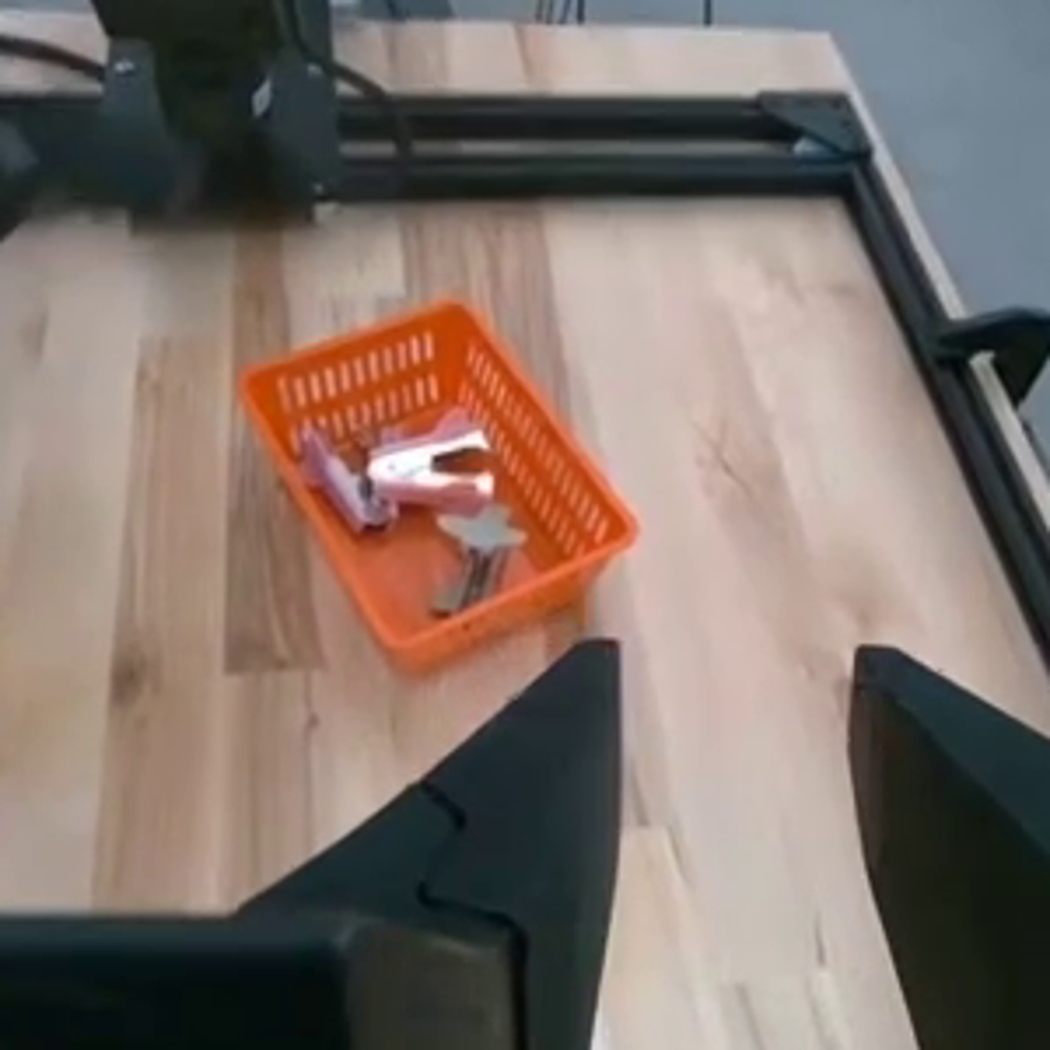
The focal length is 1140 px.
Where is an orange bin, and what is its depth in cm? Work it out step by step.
Pixel: (425, 365)
Endpoints: (320, 538), (548, 408)
Apparent span = sqrt((548 - 320)^2 + (538 - 408)^2) = 262 px
Actual span: about 11.7 cm
Depth = focal length * actual span / apparent span = 1140 * 11.7 / 262 = 50.9 cm
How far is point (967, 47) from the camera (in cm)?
248.7
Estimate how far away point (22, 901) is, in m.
0.399
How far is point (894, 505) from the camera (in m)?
0.564
